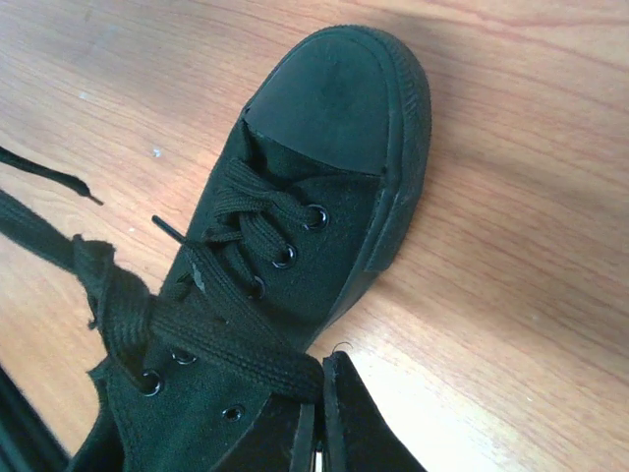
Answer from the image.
Input: What's the camera depth reading for point <414, 351>? [cm] Number only.
Output: 15.6
Input: From where this photo was taken, how far away is point <529, 75>? [cm] Number only.
Output: 14.3
Input: Tell me the distance from the viewpoint to point <390, 177>. [cm] Number only.
Output: 13.1
Input: How far do you reckon point <110, 392> is from point <529, 75>? [cm] Number only.
Output: 19.0
Input: What distance is there between point <481, 419> and point <338, 315>? [cm] Number only.
Output: 6.6
Input: Less than 12 cm from the camera: is that where point <332, 375> is? Reply YES or NO.
Output: YES
Input: Give me the depth of point <338, 315>. [cm] Number only.
Output: 15.2
